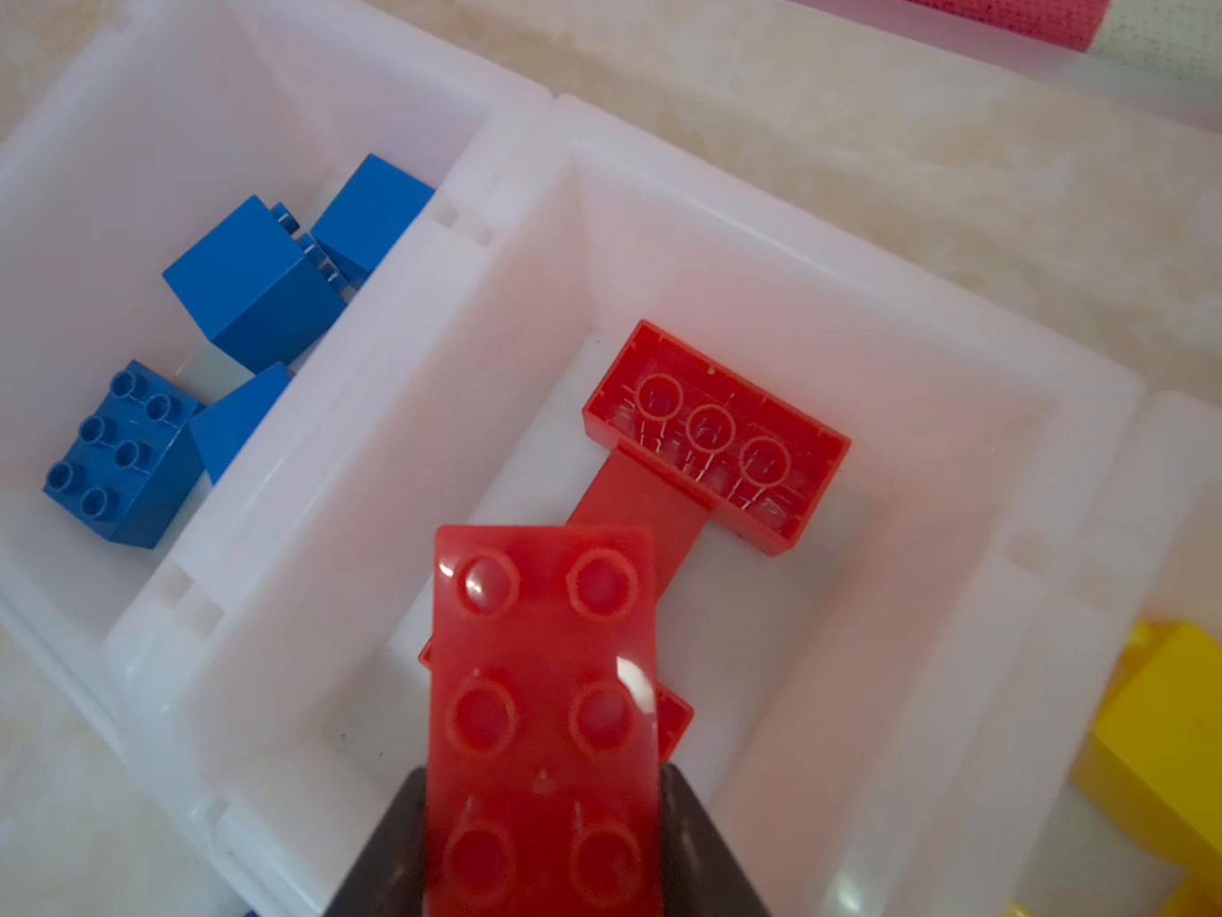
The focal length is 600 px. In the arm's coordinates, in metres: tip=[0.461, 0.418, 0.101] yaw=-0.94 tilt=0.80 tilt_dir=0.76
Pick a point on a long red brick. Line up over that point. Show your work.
Long red brick: at (541, 686)
Where the gripper would land: (536, 809)
Gap right in the image ≈ 0.003 m
Gap up in the image ≈ 0.016 m
Image right, in the arm's axes = (cos(yaw), sin(yaw)) = (cos(-0.94), sin(-0.94)) = (0.590, -0.808)
Image up, in the arm's axes = (-sin(yaw), cos(yaw)) = (0.808, 0.590)
Move = gap right × image right + gap up × image up = 0.003 × (0.590, -0.808) + 0.016 × (0.808, 0.590) = (0.015, 0.007) m
Target = tip + move = (0.461, 0.418) + (0.015, 0.007) = (0.476, 0.425) m
Distance to move = √(0.015² + 0.007²) = 0.017 m
Already lined up (within 0.02 m)? 0.017 < 0.02, so yes
